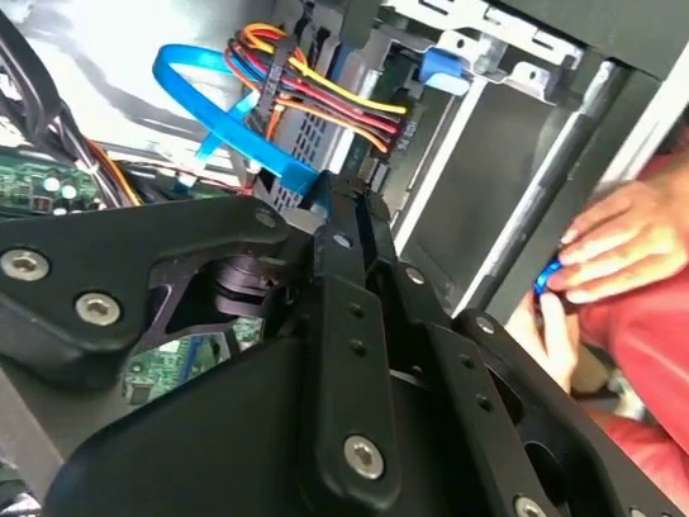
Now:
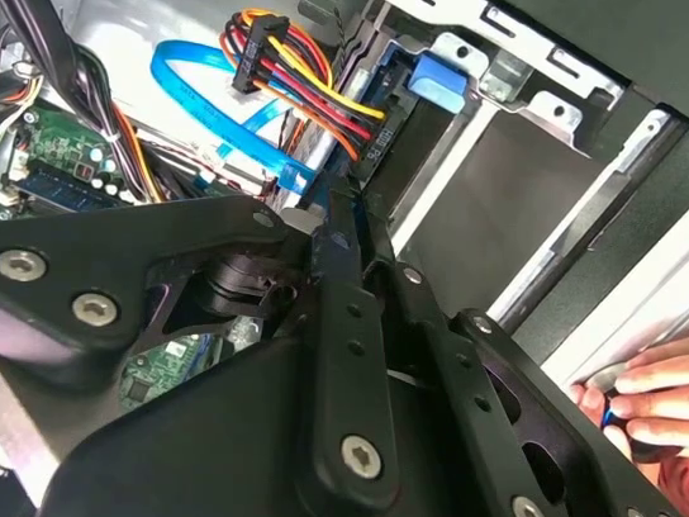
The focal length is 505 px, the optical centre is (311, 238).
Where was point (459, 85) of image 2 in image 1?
[457, 70]
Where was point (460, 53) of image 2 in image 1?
[459, 45]
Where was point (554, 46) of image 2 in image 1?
[536, 29]
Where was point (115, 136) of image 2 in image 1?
[93, 163]
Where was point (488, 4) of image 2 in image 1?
[488, 6]
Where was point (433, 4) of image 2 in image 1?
[446, 13]
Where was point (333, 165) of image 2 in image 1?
[357, 157]
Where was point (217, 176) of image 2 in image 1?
[198, 179]
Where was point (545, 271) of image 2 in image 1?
[535, 203]
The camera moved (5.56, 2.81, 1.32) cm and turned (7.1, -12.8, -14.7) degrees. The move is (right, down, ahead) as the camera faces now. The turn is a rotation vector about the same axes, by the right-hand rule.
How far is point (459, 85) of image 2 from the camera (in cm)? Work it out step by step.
In image 1: (457, 70)
Lens distortion: small
Without the rotation = (457, 70) rotated by (-7.1, 12.8, 14.7) degrees = (617, 183)
Parallax in x = 617 - 459 = 158 px
Pixels from centre = 617 - 311 = 306 px
Depth = (focal length * move right - pixels from centre * move ahead) / parallax = (505 * 5.56 - 306 * 1.32) / 158 = (2807.8 - 403.92) / 158 = 2403.88 / 158 = 15.2 cm
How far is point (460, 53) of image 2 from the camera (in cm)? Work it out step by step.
In image 1: (459, 45)
Lens distortion: small
Without the rotation = (459, 45) rotated by (-7.1, 12.8, 14.7) degrees = (625, 158)
Parallax in x = 625 - 460 = 165 px
Pixels from centre = 625 - 311 = 314 px
Depth = (focal length * move right - pixels from centre * move ahead) / parallax = (505 * 5.56 - 314 * 1.32) / 165 = (2807.8 - 414.48) / 165 = 2393.32 / 165 = 14.5 cm
